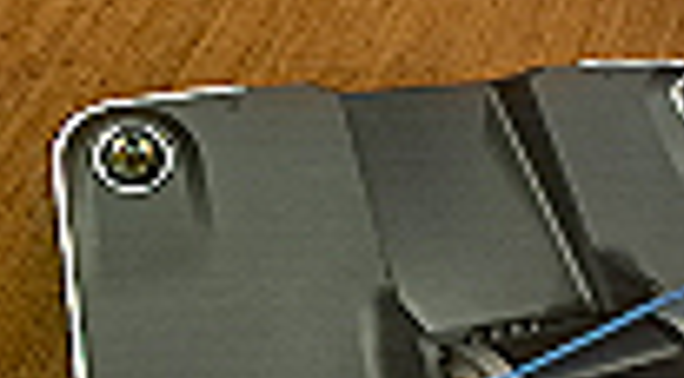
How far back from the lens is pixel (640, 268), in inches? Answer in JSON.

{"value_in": 20.5}

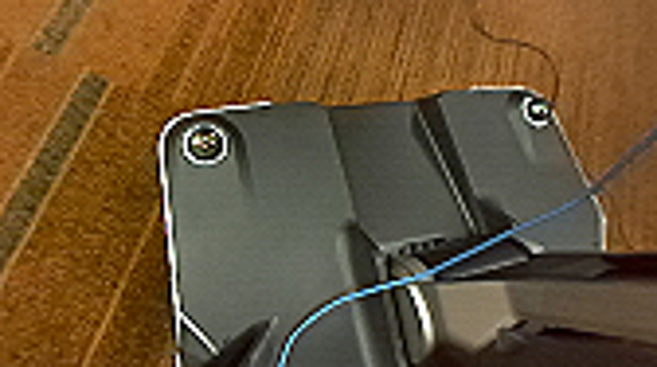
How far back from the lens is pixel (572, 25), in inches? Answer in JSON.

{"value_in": 44.9}

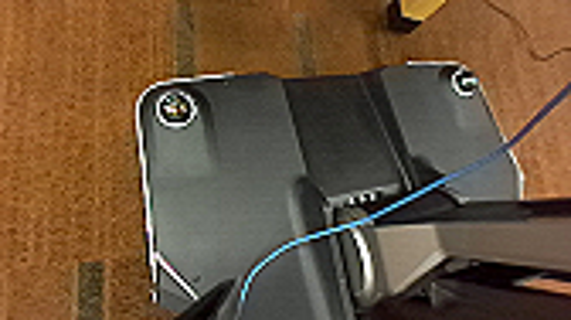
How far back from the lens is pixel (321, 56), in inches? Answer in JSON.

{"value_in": 34.3}

